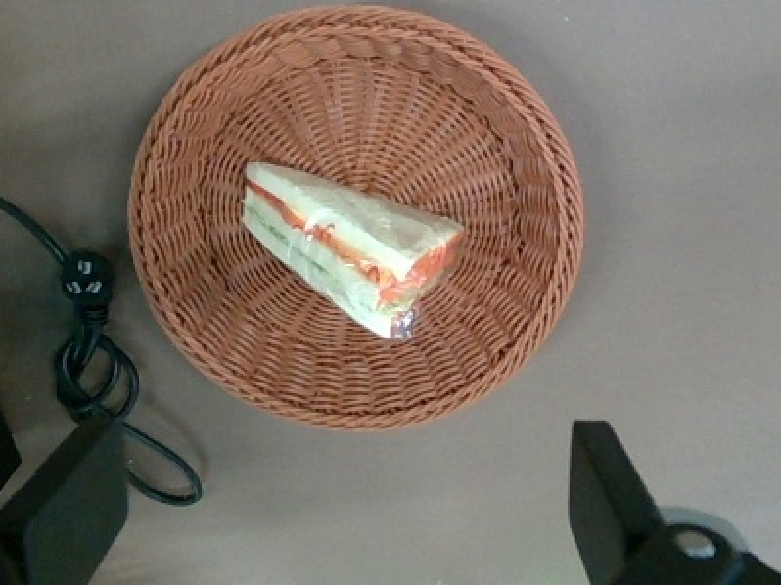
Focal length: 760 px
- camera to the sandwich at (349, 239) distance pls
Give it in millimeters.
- I'd say 446 millimeters.
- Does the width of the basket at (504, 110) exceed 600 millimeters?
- No.
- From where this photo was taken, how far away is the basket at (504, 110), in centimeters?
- About 48.4 centimeters from the camera.
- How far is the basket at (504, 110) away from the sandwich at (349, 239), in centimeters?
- Around 13.0 centimeters.
